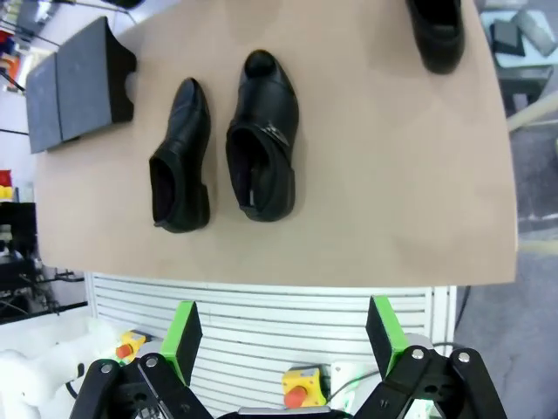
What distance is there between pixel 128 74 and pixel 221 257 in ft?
1.47

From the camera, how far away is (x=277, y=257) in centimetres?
49.5

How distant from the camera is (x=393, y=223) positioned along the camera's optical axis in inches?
16.75

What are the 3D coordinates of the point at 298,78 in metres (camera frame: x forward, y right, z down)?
(0.471, 0.031, -0.219)

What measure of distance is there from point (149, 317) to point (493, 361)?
4.499ft

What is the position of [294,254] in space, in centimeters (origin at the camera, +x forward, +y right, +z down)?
(48.4, 2.3, 5.8)

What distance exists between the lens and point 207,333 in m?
0.72

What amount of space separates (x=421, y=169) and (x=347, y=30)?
0.25m

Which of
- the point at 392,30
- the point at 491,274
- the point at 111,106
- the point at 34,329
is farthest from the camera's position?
the point at 34,329

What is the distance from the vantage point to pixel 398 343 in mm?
101

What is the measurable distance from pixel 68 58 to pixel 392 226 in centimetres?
77.5

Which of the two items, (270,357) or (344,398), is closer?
(344,398)

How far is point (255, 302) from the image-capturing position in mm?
663

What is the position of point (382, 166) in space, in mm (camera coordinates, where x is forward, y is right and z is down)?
(429, 146, -71)

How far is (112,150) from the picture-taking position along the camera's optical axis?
0.64 meters

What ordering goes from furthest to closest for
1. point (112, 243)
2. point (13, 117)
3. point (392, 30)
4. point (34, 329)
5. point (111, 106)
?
point (13, 117) → point (34, 329) → point (112, 243) → point (111, 106) → point (392, 30)

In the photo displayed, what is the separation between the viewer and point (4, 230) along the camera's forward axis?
137.1cm

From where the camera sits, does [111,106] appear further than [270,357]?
No

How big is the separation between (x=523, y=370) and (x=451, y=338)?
1.04m

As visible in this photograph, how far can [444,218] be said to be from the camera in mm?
397

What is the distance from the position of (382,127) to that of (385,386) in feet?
1.32

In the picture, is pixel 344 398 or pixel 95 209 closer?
pixel 344 398

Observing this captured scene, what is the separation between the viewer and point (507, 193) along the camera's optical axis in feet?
1.18
